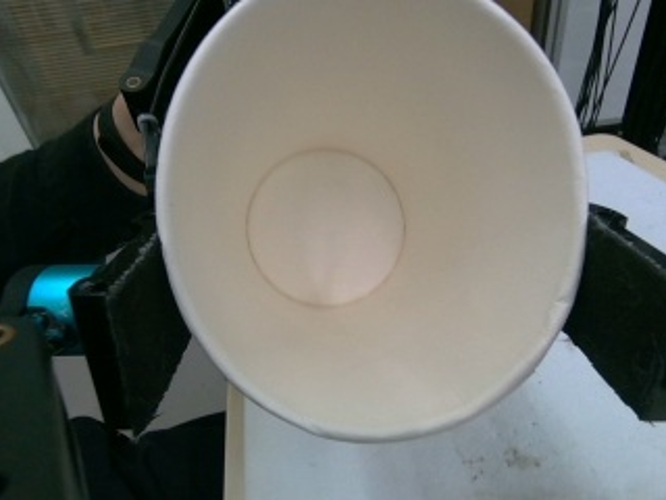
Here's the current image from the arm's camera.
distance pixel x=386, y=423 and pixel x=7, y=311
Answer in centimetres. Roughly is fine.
7

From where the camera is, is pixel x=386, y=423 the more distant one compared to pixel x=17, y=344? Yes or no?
yes

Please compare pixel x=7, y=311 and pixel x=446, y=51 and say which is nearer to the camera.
pixel x=7, y=311

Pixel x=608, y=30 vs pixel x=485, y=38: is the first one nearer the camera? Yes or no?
no

